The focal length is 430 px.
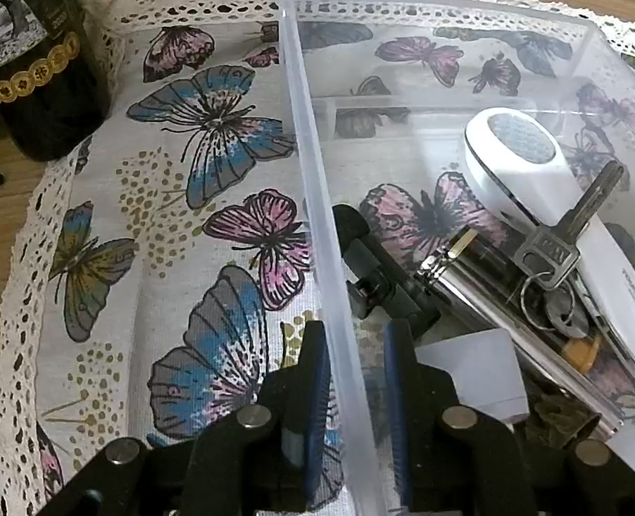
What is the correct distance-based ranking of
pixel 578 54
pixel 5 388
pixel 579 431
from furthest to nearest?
pixel 578 54 → pixel 5 388 → pixel 579 431

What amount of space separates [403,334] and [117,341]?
115mm

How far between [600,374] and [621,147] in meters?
0.109

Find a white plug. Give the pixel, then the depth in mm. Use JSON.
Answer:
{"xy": [473, 369], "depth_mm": 120}

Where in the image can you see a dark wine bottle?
(1, 3)

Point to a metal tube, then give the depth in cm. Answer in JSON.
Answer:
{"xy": [494, 306], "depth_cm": 14.7}

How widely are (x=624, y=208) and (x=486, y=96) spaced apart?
103 millimetres

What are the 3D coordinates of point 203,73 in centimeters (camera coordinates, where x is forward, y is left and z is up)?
(23.1, 6.9, 10.6)

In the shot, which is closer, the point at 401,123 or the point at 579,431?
the point at 579,431

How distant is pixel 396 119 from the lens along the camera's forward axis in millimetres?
222

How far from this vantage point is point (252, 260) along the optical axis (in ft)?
0.583

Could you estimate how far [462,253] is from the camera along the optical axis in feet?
0.529

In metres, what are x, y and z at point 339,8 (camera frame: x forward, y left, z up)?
(0.156, -0.007, 0.102)

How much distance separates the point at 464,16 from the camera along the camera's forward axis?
0.532 ft

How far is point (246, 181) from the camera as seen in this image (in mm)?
197

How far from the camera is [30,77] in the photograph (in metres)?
0.170

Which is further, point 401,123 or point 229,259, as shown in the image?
point 401,123

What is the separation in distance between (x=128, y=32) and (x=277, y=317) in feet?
0.667

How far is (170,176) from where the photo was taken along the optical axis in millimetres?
200

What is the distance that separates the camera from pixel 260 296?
0.557 feet
